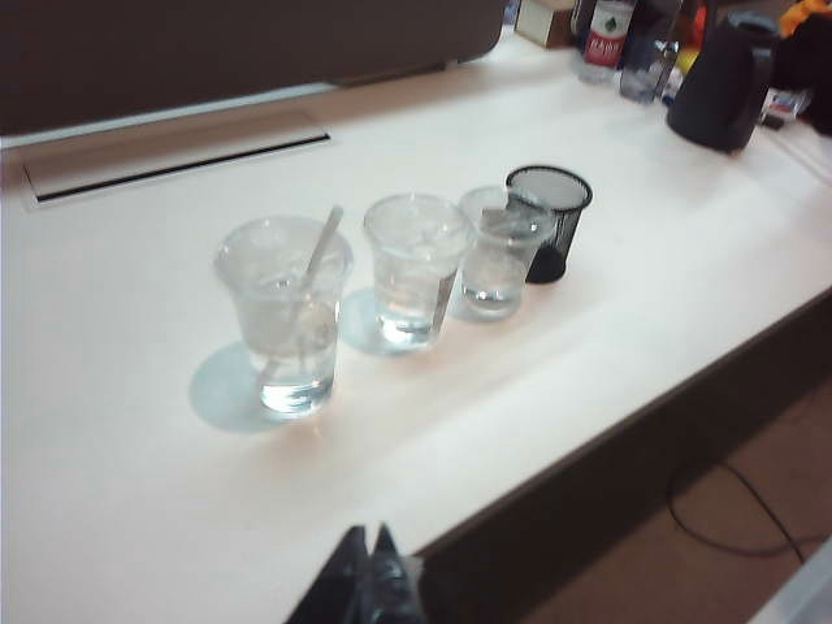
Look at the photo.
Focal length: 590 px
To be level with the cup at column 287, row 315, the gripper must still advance 29 cm.
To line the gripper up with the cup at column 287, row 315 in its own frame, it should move 9 cm to the left and 12 cm down.
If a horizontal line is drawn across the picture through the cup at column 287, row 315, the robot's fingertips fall below it.
